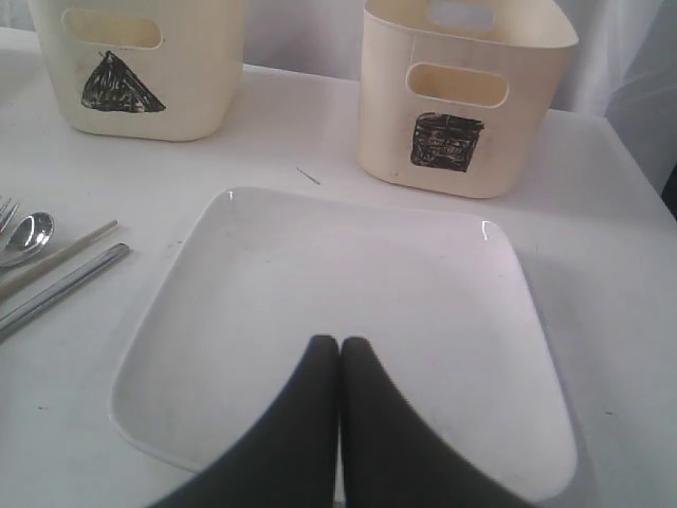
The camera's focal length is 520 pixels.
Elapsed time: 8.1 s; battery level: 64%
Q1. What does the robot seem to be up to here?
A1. It seems to be handling or sorting tableware, with its gripper held over an empty plate.

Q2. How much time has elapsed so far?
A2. 8.1 seconds have elapsed.

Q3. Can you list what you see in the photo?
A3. I can see a white rounded-square plate, two cream bins with black markings, some utensils including a spoon, and a dark gripper, all at a white table.

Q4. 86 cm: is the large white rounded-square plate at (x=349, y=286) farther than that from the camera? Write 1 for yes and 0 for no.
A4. 0

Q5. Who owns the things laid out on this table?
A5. I can't tell from the photo who owns them.

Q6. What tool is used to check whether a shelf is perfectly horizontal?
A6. A spirit level

